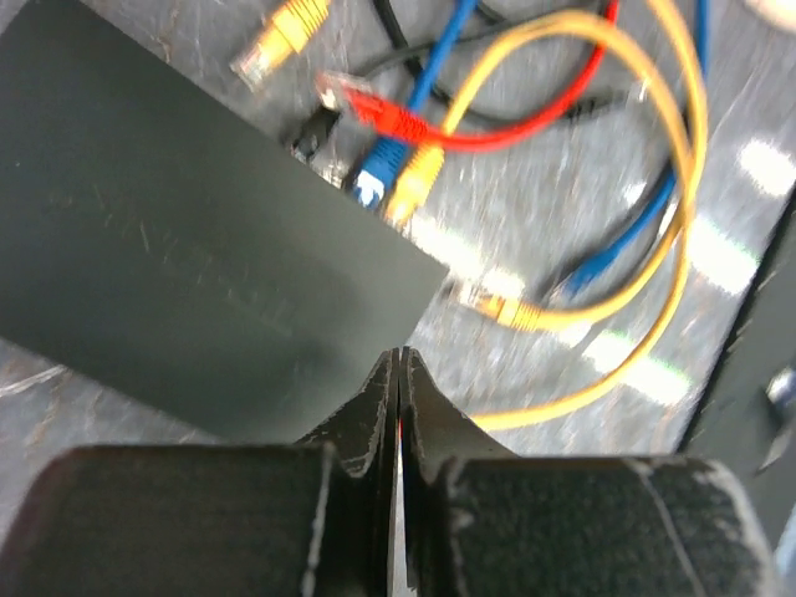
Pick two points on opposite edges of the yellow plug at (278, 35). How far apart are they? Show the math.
Actual size ≈ 1.5 cm
Edges: (267, 25), (298, 52)
Apparent size = √((298 - 267)² + (52 - 25)²) = 41 px
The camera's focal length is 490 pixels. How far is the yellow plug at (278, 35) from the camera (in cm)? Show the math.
Depth = focal length · actual size / apparent size = 490 · 1.5 / 41 = 17.9 cm
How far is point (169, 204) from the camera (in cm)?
15.8
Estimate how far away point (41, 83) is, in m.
0.14
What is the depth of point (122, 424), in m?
0.18
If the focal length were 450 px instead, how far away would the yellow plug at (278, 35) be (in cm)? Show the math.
Depth = focal length · actual size / apparent size = 450 · 1.5 / 41 = 16.5 cm
